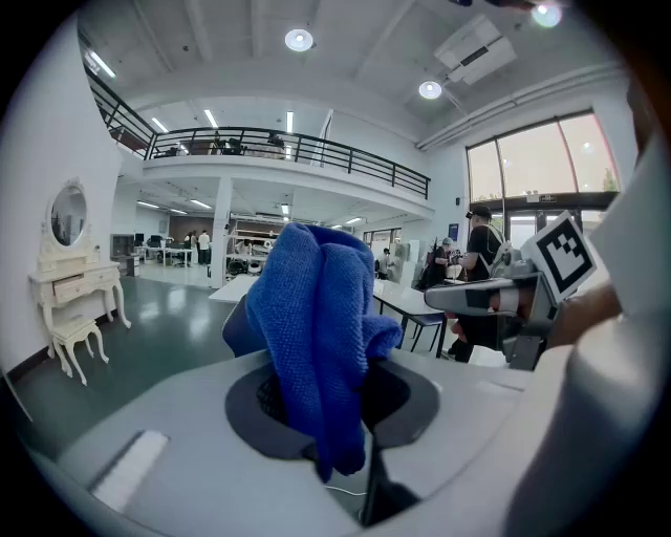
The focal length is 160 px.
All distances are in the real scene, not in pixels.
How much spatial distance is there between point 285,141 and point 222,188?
1786mm

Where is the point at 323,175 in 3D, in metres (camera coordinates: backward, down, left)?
(-3.105, -1.966, 0.186)

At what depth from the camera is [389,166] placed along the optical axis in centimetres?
384.3

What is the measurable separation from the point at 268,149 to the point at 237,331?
393.7cm

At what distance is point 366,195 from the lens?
3.521 m

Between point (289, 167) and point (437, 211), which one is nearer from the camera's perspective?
point (289, 167)

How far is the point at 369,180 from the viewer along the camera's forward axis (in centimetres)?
340.1

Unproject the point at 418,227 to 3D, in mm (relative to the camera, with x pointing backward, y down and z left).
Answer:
(-4698, -1317, -2823)

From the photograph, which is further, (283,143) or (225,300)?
(283,143)

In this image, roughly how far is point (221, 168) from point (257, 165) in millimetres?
784

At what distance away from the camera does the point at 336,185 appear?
10.782 feet

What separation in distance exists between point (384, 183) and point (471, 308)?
4.555m

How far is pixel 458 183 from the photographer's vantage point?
3335 millimetres

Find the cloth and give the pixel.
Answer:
(314, 345)

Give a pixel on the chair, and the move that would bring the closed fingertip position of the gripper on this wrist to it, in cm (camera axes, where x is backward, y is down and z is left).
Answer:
(238,323), offset (-58.1, 22.5, 47.0)

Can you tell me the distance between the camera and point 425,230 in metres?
4.472

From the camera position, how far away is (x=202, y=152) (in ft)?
8.478

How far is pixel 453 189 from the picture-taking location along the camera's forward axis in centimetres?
350.6

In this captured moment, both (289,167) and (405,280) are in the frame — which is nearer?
(289,167)
